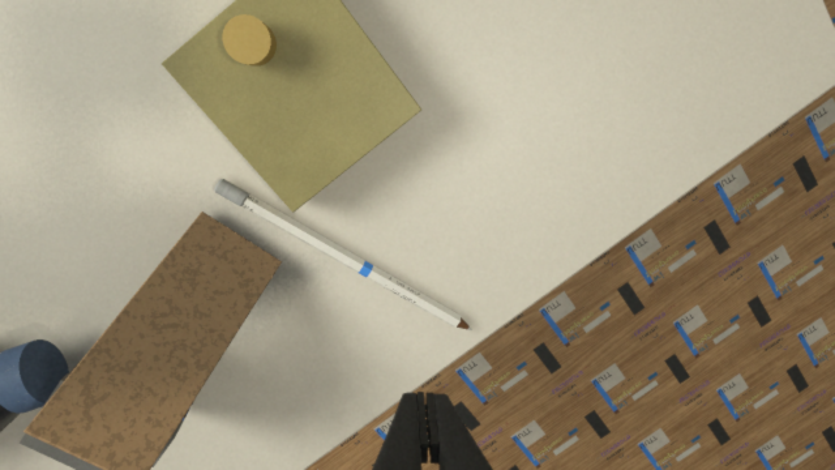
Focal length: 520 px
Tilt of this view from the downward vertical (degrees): 17 deg
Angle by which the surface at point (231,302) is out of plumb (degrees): 45 deg
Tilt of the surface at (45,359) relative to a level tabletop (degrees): 90 deg
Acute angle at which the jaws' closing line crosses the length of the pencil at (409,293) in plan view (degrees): 30 deg
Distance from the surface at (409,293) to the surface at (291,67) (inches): 5 inches
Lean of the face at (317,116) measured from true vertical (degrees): 90 deg
